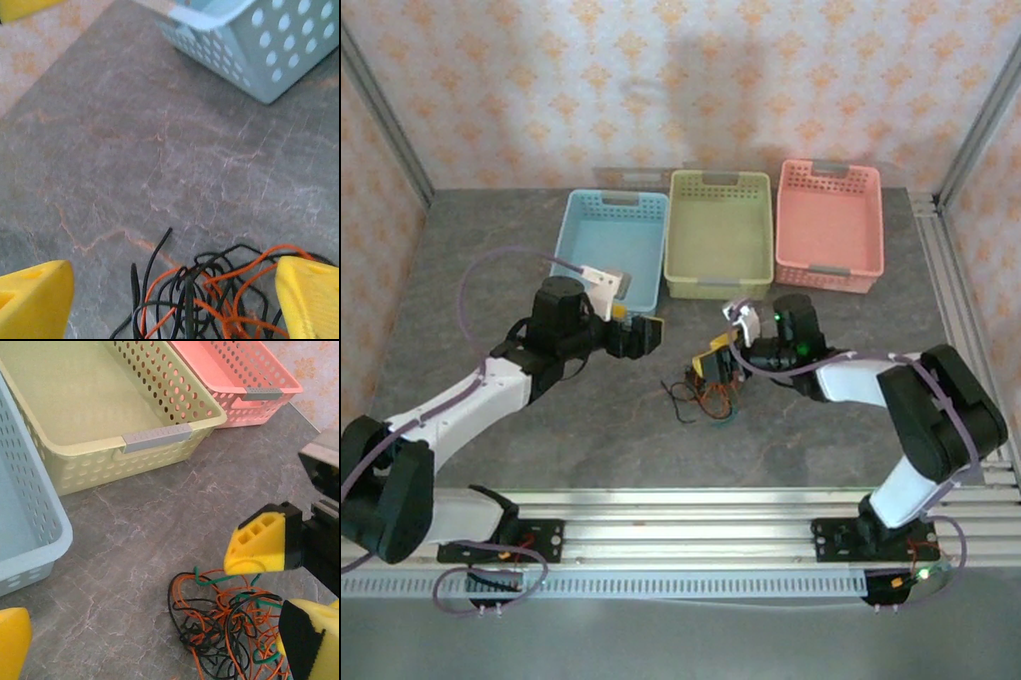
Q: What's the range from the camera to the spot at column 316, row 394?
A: About 0.657 m
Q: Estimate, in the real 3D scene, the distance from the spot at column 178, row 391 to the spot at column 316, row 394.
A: About 0.458 m
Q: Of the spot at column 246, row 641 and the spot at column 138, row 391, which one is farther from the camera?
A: The spot at column 138, row 391
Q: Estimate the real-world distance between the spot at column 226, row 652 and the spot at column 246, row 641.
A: About 0.028 m
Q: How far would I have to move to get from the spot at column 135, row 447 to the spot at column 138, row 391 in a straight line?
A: About 0.206 m
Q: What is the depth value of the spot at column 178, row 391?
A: About 0.357 m
